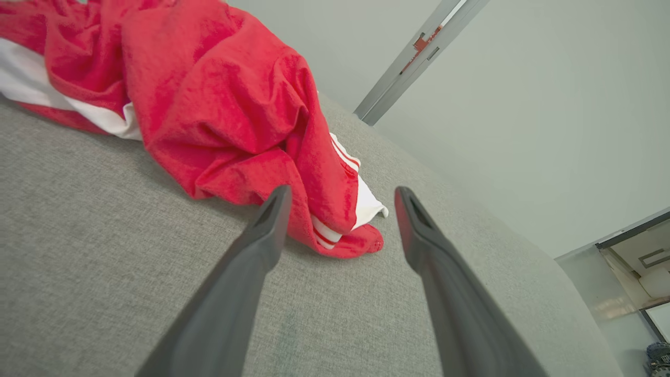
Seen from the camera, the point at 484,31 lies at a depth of 56.9 cm.
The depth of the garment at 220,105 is 16.1 cm.
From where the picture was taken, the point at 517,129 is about 70.0 cm away.
